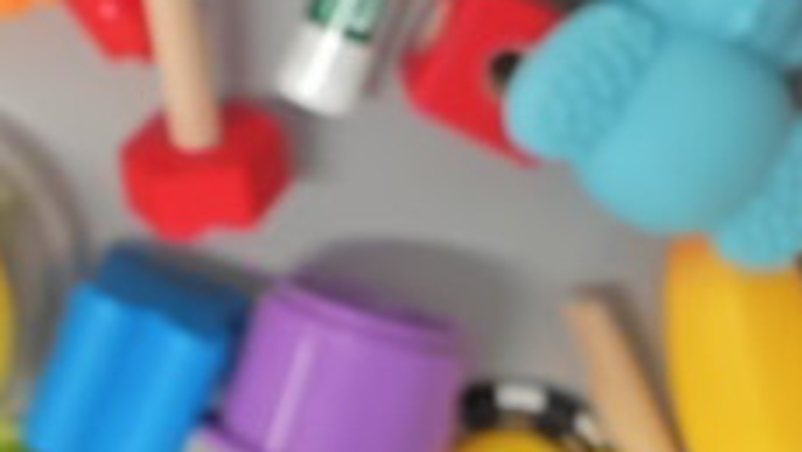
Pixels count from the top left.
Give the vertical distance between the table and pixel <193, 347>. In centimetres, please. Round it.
3
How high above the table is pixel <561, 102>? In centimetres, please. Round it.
4
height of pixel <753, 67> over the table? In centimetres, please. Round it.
4
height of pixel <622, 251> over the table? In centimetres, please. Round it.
0
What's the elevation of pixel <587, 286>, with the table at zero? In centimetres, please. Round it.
0
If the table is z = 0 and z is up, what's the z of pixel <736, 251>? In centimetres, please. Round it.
4
